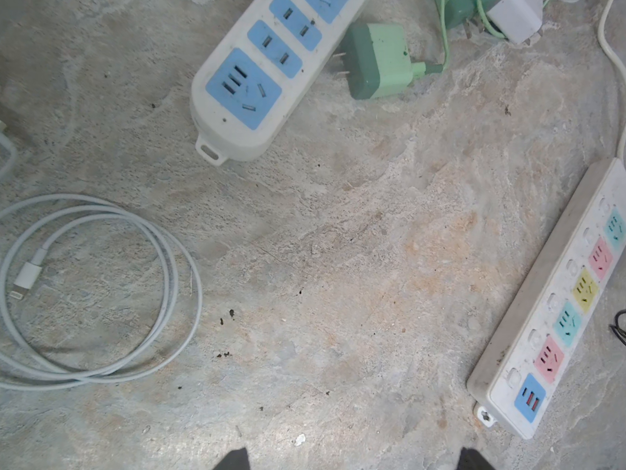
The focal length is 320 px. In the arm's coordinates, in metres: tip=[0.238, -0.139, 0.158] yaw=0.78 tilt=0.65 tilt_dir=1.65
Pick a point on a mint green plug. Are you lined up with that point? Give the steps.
Mint green plug: at (380, 68)
Where the gripper would land if it went straight down: (265, 355)
Gap right in the image: about 0.077 m
Gap up in the image: about 0.193 m
Image right, in the arm's axes = (cos(yaw), sin(yaw)) = (cos(0.78), sin(0.78)) = (0.711, 0.703)
Image up, in the arm's axes = (-sin(yaw), cos(yaw)) = (-0.703, 0.711)
Move = gap right * image right + gap up * image up = 0.077 * (0.711, 0.703) + 0.193 * (-0.703, 0.711) = (-0.081, 0.191) m
Target = tip + move = (0.238, -0.139) + (-0.081, 0.191) = (0.157, 0.052) m
Length of the move = sqrt((-0.081)^2 + 0.191^2) = 0.207 m
Lined up (within 0.02 m)? 0.207 >= 0.02, so no
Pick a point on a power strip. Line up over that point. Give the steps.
Power strip: at (514, 381)
Where the gripper would land if it went straight down: (265, 355)
Gap right in the image: about 0.218 m
Gap up in the image: about -0.038 m
Image right, in the arm's axes = (cos(yaw), sin(yaw)) = (cos(0.78), sin(0.78)) = (0.711, 0.703)
Image up, in the arm's axes = (-sin(yaw), cos(yaw)) = (-0.703, 0.711)
Move = gap right * image right + gap up * image up = 0.218 * (0.711, 0.703) + (-0.038) * (-0.703, 0.711) = (0.182, 0.126) m
Target = tip + move = (0.238, -0.139) + (0.182, 0.126) = (0.420, -0.013) m
Length of the move = sqrt(0.182^2 + 0.126^2) = 0.221 m
Lined up to begin with (within 0.02 m)? 0.221 >= 0.02, so no
